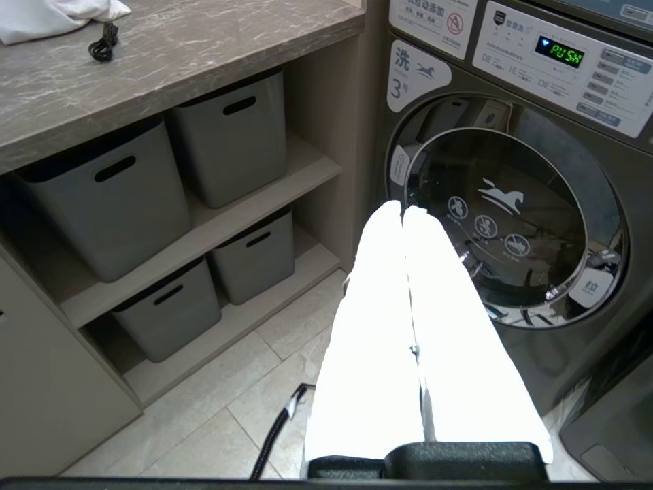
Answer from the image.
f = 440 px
**Estimate the real-world distance between the spot at column 470, row 45 and the pale tiled floor at column 211, row 401. Answer in centimeters. Round it. Spell it out.**
One hundred nine centimetres

**What is the distance between the camera and the spot at column 332, row 184? Answer in centimeters. Round it. Spell it out.**
One hundred thirty-one centimetres

**If I'm looking through this camera, how far away is the spot at column 585, row 87? Answer in centimeters. Round it. Spell it out.**
Sixty-one centimetres

**How far does the camera sit from the spot at column 349, row 157? Answer in centimeters. Round it. Spell it out.**
One hundred seventeen centimetres

**Depth to the spot at column 470, row 45, please. Answer in centimeters. Round it. Spell it out.**
Seventy-two centimetres

